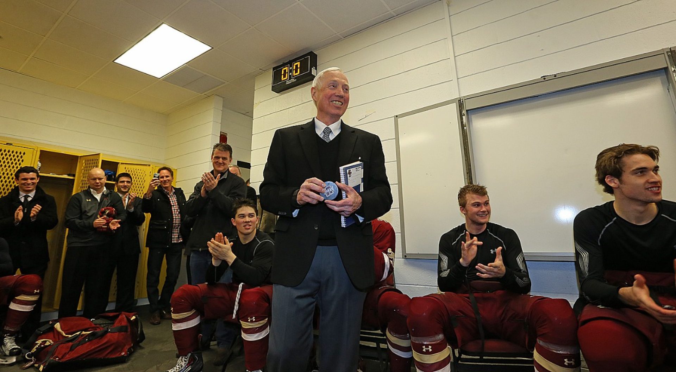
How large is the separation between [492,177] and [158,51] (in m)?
3.71

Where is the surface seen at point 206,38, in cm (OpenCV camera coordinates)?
(-141, -157, 324)

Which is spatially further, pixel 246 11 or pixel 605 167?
pixel 246 11

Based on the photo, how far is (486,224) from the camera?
1.84m

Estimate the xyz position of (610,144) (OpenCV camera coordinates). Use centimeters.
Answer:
(171, -26, 191)

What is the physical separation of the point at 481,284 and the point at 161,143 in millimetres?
5227

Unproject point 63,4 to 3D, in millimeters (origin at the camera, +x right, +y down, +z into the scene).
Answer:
(-2497, -1652, 2760)

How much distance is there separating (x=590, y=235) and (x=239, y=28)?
331 cm

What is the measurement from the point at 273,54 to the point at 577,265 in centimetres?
342

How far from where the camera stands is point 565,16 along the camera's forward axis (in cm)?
215

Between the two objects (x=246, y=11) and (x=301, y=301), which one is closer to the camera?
(x=301, y=301)

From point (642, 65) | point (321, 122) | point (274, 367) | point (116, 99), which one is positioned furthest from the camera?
point (116, 99)

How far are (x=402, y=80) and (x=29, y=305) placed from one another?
3.60 meters

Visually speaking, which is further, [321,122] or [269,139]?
[269,139]

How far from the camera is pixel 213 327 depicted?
2520 mm

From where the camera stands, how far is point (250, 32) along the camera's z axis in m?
3.16

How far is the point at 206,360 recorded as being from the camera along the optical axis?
225cm

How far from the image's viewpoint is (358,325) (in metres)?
1.09

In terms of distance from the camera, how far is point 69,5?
2.78 m

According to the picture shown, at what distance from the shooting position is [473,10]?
254cm

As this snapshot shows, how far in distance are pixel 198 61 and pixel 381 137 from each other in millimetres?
2450

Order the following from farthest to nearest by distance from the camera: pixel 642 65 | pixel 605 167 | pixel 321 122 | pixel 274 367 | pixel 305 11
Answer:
pixel 305 11, pixel 642 65, pixel 605 167, pixel 321 122, pixel 274 367

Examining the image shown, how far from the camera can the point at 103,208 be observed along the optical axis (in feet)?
10.6
